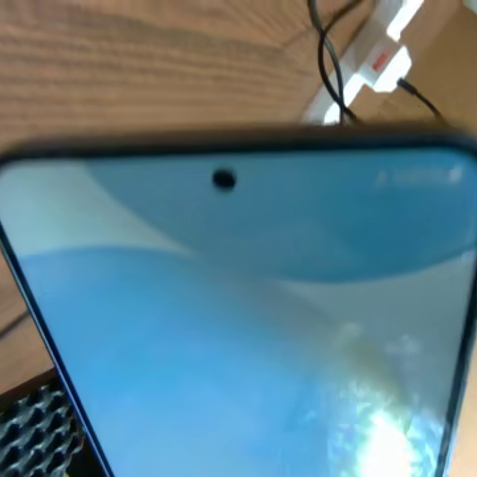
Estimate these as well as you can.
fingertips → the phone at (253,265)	1.6 inches
